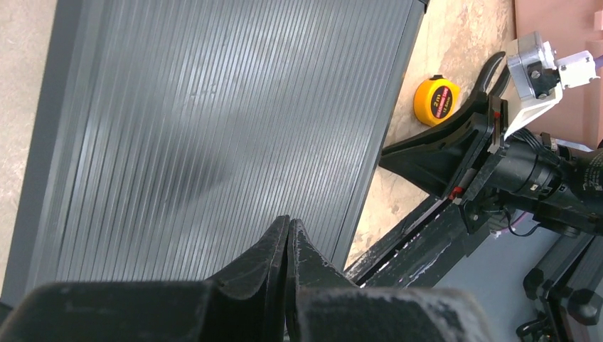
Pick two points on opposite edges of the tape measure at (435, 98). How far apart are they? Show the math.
Actual size ~ 5.8 cm
Opposite edges: (421, 121), (448, 80)
Size in pixels = sqrt((448 - 421)**2 + (121 - 80)**2) = 49 px
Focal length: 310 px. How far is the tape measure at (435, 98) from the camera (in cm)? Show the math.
Distance = focal length * actual size / size in pixels = 310 * 5.8 / 49 = 36.7 cm
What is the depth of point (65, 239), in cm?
15.2
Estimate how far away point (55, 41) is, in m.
0.14
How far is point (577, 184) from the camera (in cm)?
25.4
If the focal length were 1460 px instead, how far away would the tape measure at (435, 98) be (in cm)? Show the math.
Distance = focal length * actual size / size in pixels = 1460 * 5.8 / 49 = 172.8 cm
